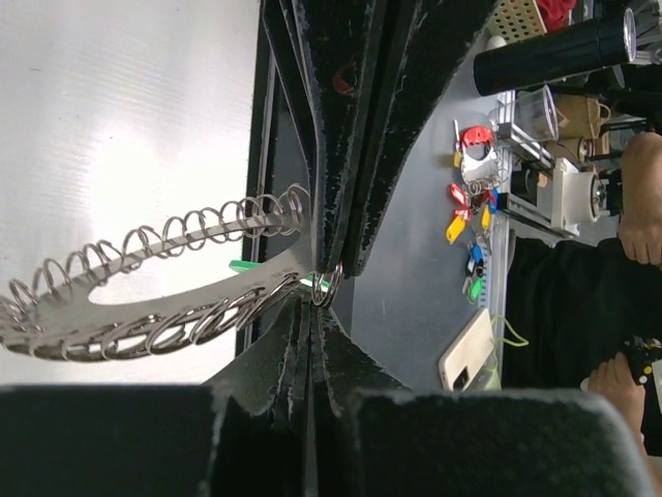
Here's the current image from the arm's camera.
Could you figure out which of pixel (0, 197) and pixel (167, 293) is farther away?
pixel (167, 293)
which one closer to camera, pixel (524, 253) or pixel (354, 25)?
pixel (354, 25)
I'd like to know which is nearer the camera: pixel (529, 258) or pixel (51, 62).
pixel (51, 62)
What distance is there between pixel (51, 62) and pixel (167, 293)?
17.0 cm
At what distance from the camera does pixel (502, 272) appear?
81.1 cm
